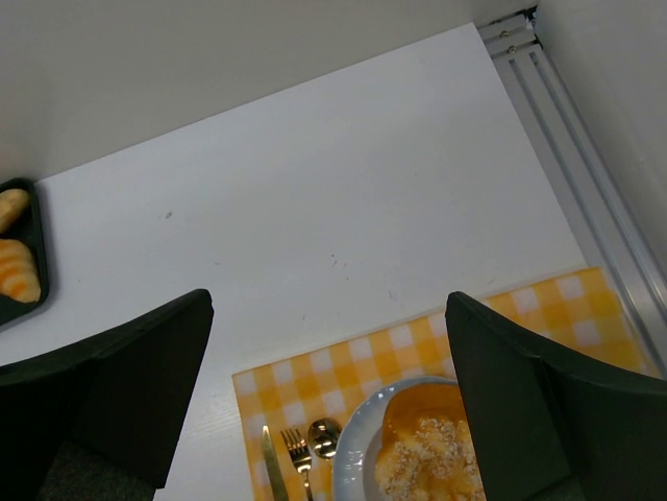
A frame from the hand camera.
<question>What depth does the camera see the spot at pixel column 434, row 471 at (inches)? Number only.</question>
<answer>14.6</answer>
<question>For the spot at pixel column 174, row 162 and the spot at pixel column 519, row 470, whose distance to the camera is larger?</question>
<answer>spot at pixel column 174, row 162</answer>
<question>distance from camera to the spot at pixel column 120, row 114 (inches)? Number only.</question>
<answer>23.2</answer>
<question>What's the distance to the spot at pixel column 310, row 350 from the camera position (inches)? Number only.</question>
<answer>20.3</answer>
